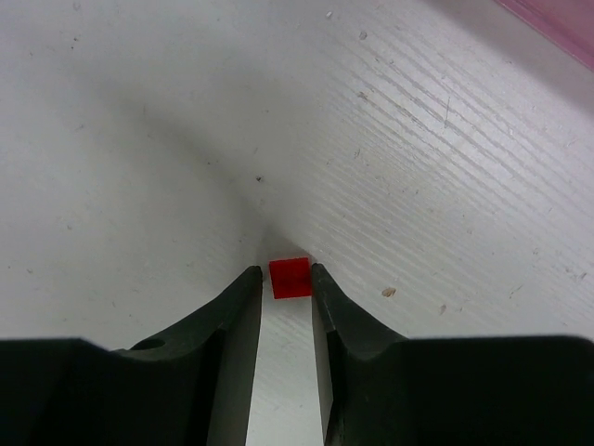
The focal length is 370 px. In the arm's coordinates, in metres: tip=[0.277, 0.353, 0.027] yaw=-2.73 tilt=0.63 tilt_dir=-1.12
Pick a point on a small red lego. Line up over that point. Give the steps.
Small red lego: pixel (290, 273)
Going straight down, the gripper lands at: (286, 271)
Offset right in the image ≈ 0.001 m
Offset up in the image ≈ -0.002 m
Image right, in the arm's axes = (cos(yaw), sin(yaw)) = (cos(-2.73), sin(-2.73)) = (-0.916, -0.400)
Image up, in the arm's axes = (-sin(yaw), cos(yaw)) = (0.400, -0.916)
Move = offset right * image right + offset up * image up = 0.001 * (-0.916, -0.400) + (-0.002) * (0.400, -0.916) = (-0.002, 0.001) m
Goal = tip + move = (0.277, 0.353) + (-0.002, 0.001) = (0.275, 0.354) m
Distance to move = sqrt((-0.002)^2 + 0.001^2) = 0.002 m
Lined up already (within 0.02 m)? 0.002 < 0.02, so yes
